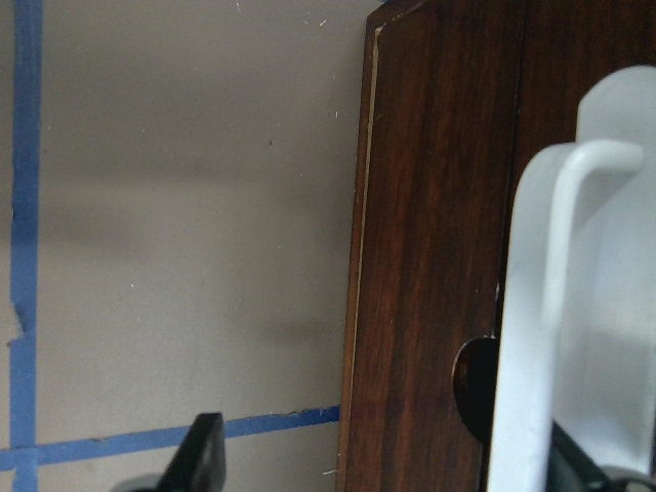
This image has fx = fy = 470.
From the fingertips, the distance to the handle seen at (543, 308) comes to 74 mm.
